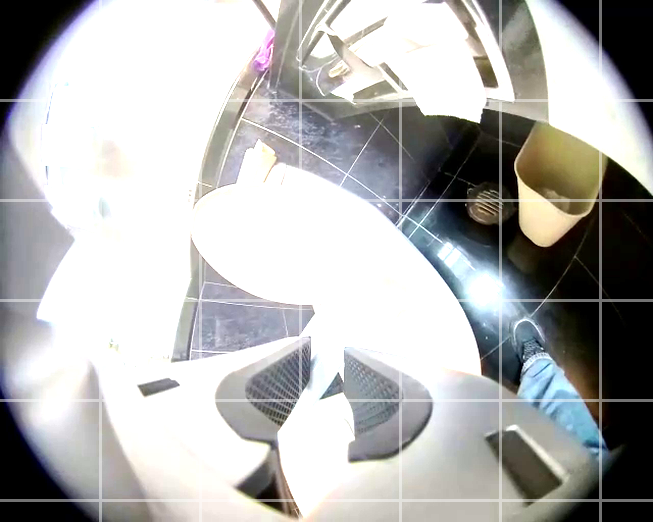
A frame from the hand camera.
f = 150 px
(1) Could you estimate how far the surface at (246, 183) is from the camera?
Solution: approximately 27.8cm
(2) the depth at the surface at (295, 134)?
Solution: approximately 39.0cm
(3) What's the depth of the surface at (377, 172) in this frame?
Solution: approximately 56.0cm
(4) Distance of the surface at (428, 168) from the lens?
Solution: approximately 59.8cm
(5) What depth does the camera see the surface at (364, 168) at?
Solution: approximately 53.2cm
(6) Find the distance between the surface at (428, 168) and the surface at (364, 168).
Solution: approximately 35.9cm
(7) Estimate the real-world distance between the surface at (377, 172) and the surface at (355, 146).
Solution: approximately 14.9cm
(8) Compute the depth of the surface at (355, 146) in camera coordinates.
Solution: approximately 46.6cm
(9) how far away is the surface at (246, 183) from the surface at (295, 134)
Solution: approximately 27.4cm
